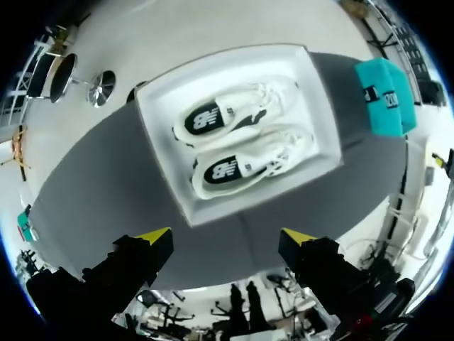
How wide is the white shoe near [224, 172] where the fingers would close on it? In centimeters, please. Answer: Maybe 7.4 centimetres.
